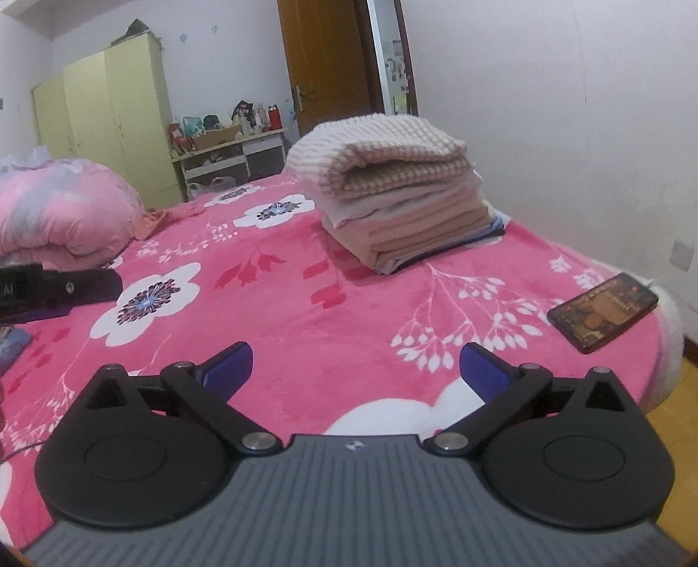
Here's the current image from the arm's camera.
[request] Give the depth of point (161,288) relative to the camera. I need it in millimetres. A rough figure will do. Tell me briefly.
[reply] Close to 565 mm.
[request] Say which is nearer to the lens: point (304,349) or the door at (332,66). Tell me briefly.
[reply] Point (304,349).
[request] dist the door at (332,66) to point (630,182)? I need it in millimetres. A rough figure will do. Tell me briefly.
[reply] Approximately 2170 mm.
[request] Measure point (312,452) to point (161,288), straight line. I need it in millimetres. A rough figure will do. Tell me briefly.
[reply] It's about 634 mm.
